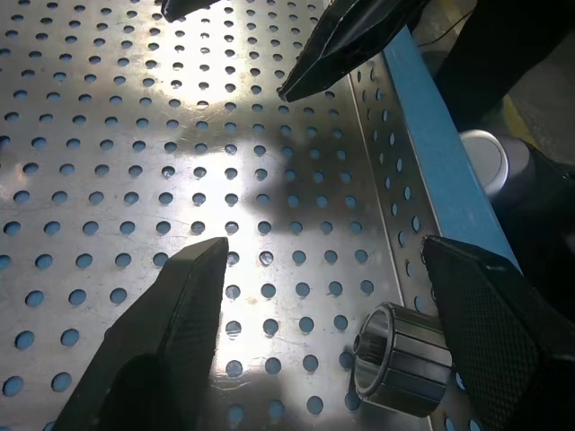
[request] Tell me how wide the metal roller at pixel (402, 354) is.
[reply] about 3.3 centimeters
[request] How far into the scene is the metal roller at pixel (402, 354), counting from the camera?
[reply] about 10.7 centimeters
